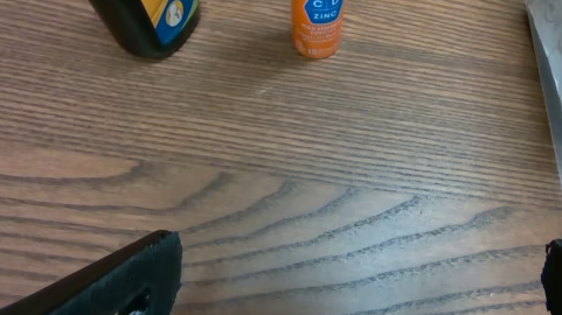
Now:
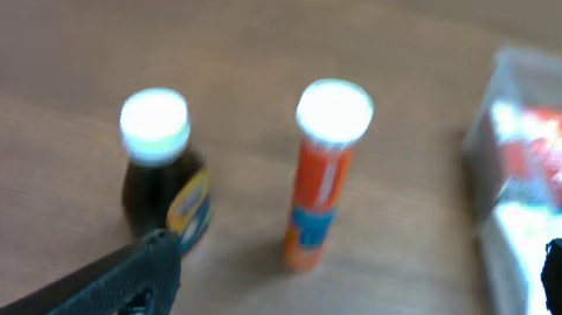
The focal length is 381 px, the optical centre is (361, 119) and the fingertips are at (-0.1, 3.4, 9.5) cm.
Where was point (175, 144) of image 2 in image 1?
out of view
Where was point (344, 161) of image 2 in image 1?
out of view
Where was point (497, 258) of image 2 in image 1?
[549, 30]
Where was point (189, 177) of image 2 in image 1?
out of view
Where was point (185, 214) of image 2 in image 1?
out of view
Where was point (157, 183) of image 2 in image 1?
out of view
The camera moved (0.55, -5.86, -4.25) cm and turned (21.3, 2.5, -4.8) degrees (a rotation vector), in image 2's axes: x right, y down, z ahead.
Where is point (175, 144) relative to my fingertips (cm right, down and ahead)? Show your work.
Match in image 1: out of view, so can't triangulate
Estimated depth ≈ 18.9 cm
Right of the camera = (x − centre x) × depth / focal length = (175 − 361) × 18.9 / 381 = -9.2 cm
Down from the camera = (y − centre y) × depth / focal length = (144 − 119) × 18.9 / 381 = 1.2 cm
From the fingertips = (right, down, depth) − fingertips = (-9.2, 1.2, 18.9) − (-0.1, 3.4, 9.5) = (-9.1, -2.2, 9.4) cm
If I closed now, would that point be between the fingertips? no
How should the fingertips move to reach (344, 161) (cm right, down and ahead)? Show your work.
Match in image 1: out of view, so can't triangulate
Estimated depth ≈ 18.8 cm
Right of the camera = (x − centre x) × depth / focal length = (344 − 361) × 18.8 / 381 = -0.8 cm
Down from the camera = (y − centre y) × depth / focal length = (161 − 119) × 18.8 / 381 = 2.1 cm
From the fingertips = (right, down, depth) − fingertips = (-0.8, 2.1, 18.8) − (-0.1, 3.4, 9.5) = (-0.7, -1.3, 9.3) cm
If I closed now, would that point be between the fingertips? no
